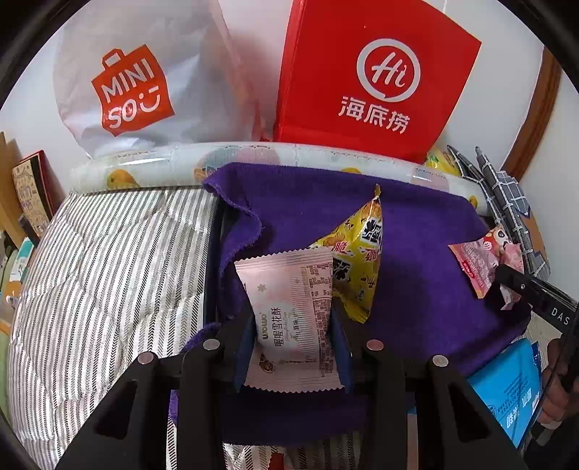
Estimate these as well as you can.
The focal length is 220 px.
Operator: Point column 336, row 156 farther than point column 235, row 348 by? Answer in mm.
Robot: 140 millimetres
Operator: Let me know the depth of point column 354, row 117. Answer in mm.
Robot: 230 millimetres
Operator: Is the camera closer to point column 156, row 241 than to point column 398, row 155?
Robot: yes
Operator: So how far away from us is point column 219, row 185 in this picture? Answer in mm.
Robot: 164 millimetres
